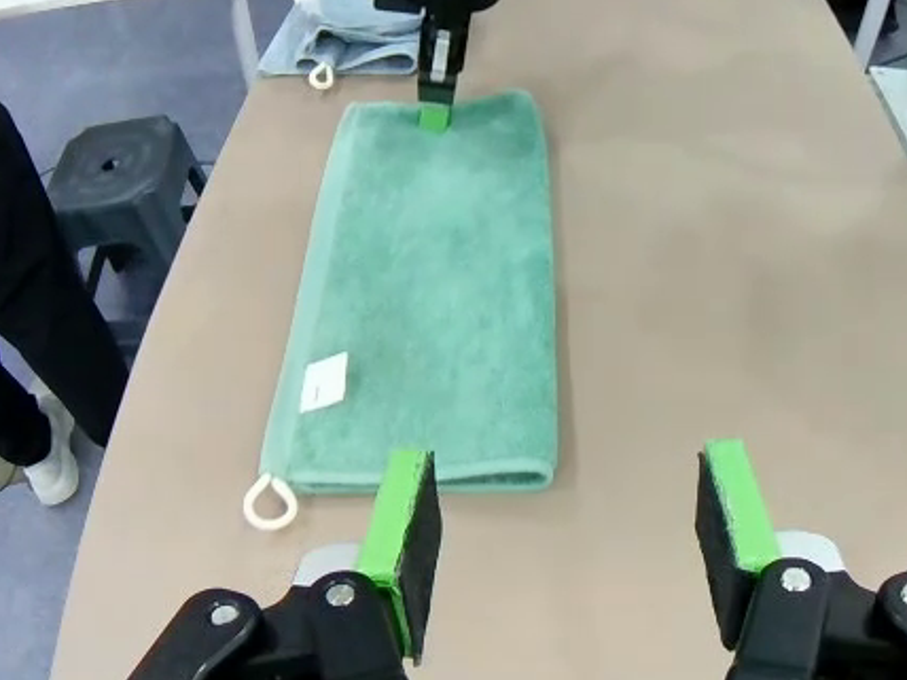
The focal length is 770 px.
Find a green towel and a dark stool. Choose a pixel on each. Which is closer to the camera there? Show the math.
Green towel: pixel (427, 274), depth ~ 52.3 cm
Dark stool: pixel (119, 179), depth ~ 125.4 cm
Comparison: 52.3 < 125.4
Closer: green towel
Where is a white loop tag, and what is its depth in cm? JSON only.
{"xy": [265, 481], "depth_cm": 41.2}
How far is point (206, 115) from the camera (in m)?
2.058
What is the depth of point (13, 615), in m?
1.090
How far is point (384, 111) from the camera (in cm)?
63.4
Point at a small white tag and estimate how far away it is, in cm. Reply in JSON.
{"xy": [323, 382], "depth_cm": 46.1}
